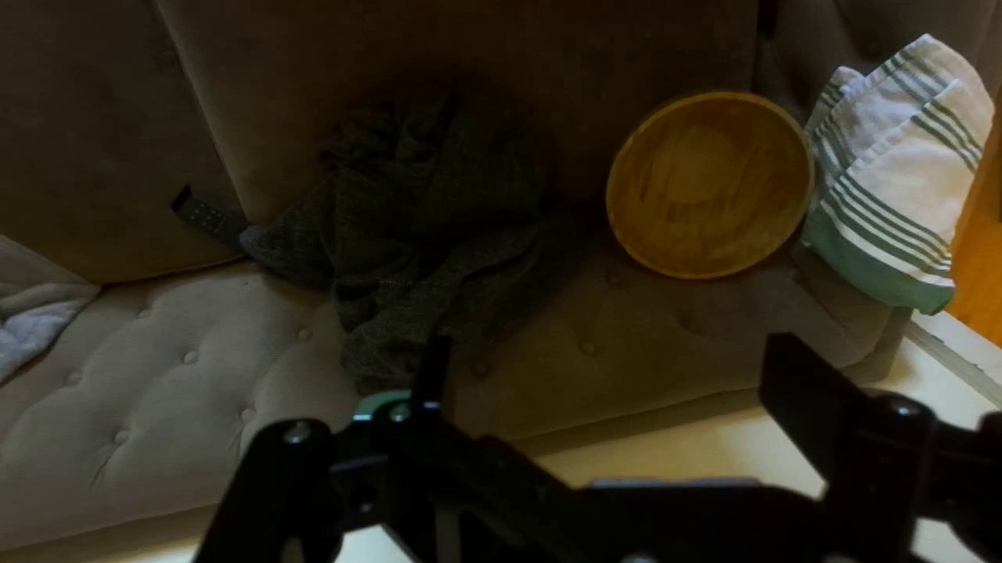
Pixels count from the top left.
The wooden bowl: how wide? 10.6 in or so.
